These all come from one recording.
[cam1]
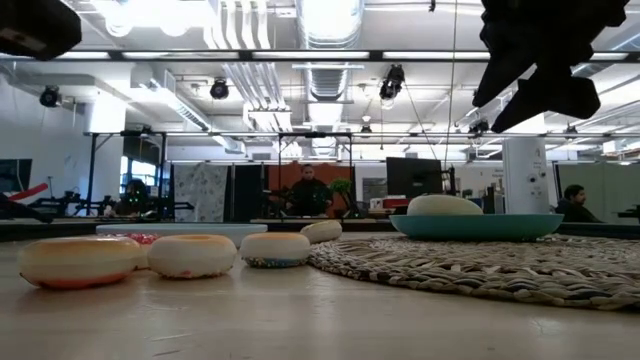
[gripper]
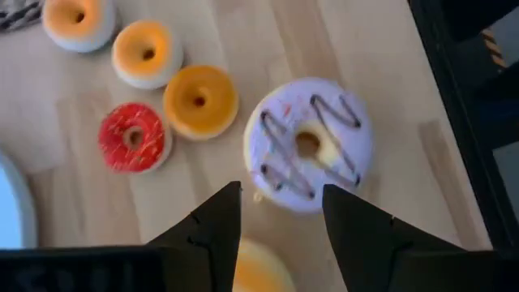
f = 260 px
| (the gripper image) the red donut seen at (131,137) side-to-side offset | left 0.103 m |
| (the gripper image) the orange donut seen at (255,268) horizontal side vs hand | left |
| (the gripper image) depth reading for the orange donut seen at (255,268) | 0.176 m |
